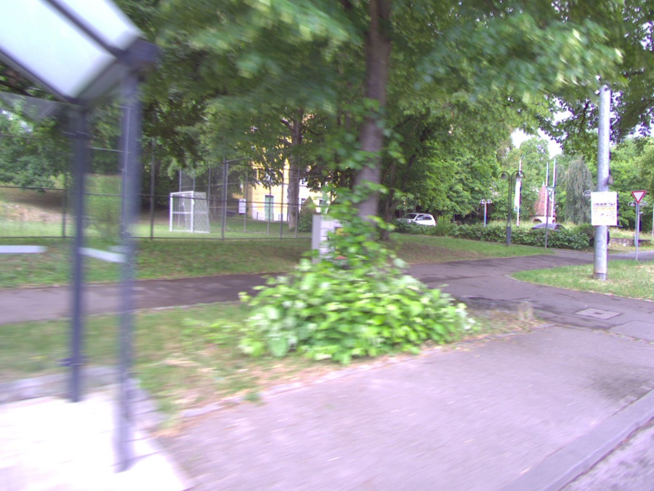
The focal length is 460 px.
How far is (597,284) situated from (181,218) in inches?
845

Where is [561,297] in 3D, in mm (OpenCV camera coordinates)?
(4742, 1003, 9212)

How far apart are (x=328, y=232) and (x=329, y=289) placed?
745 mm

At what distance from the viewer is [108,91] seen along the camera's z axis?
3077mm

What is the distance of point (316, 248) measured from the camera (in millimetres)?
5486

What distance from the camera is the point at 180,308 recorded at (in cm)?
678

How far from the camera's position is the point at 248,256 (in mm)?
12634

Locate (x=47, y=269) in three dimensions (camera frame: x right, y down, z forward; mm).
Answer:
(-5582, 462, 9435)

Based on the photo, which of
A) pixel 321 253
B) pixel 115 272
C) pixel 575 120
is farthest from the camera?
pixel 575 120

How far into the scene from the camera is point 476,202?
179ft

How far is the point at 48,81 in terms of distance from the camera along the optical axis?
11.5 feet

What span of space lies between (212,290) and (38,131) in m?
7.84

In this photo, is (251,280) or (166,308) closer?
(166,308)

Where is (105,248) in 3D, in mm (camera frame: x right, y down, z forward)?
(-5401, 60, 11474)

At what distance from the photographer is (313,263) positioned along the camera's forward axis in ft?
19.1

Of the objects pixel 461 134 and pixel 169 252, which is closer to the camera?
pixel 169 252

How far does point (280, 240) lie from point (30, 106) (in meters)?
8.91

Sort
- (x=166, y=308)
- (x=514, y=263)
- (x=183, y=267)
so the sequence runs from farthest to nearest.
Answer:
1. (x=514, y=263)
2. (x=183, y=267)
3. (x=166, y=308)

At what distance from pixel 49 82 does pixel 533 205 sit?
71.3 m

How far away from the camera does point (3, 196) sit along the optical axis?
3530 cm

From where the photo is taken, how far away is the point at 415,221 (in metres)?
34.0

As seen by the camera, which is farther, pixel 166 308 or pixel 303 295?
pixel 166 308

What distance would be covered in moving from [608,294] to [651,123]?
47.5 feet
